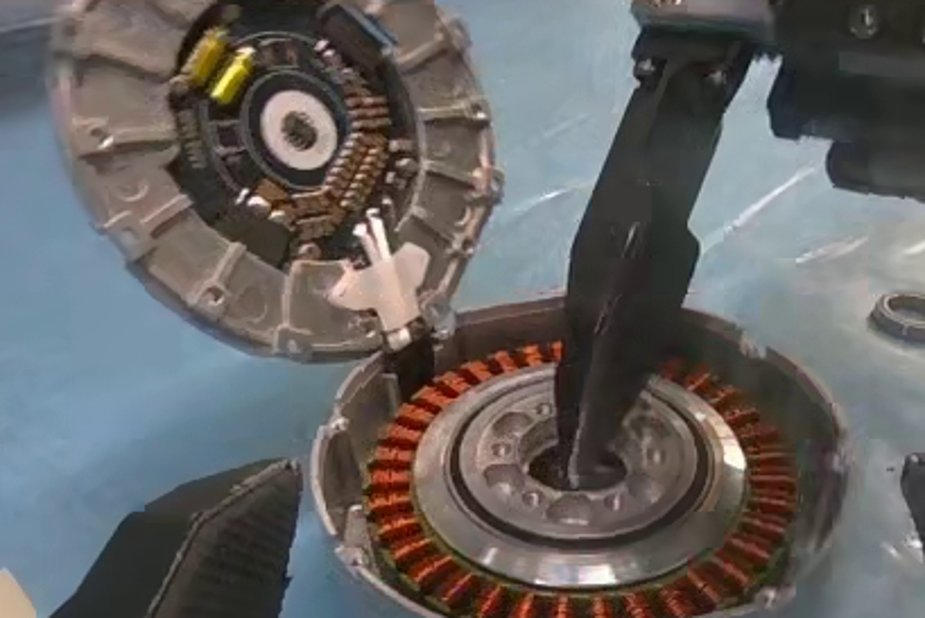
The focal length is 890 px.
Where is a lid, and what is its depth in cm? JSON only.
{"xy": [258, 103], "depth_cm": 17.0}
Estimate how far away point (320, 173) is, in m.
0.178
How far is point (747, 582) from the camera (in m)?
0.138
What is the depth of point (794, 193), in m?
0.308
